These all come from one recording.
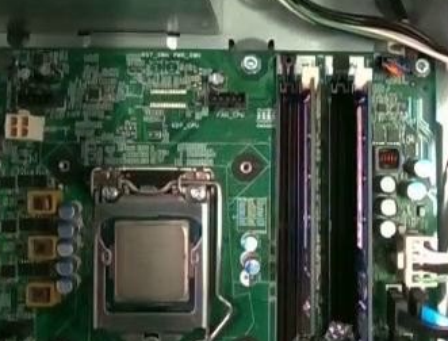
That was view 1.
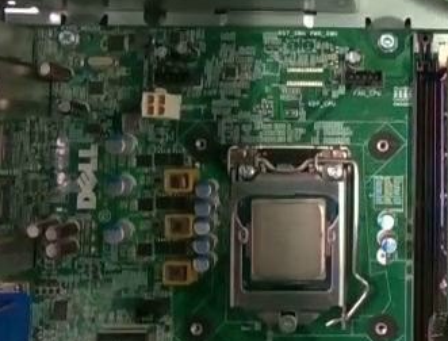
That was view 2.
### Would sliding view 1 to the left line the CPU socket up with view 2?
No

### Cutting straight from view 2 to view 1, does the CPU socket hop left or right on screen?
Left

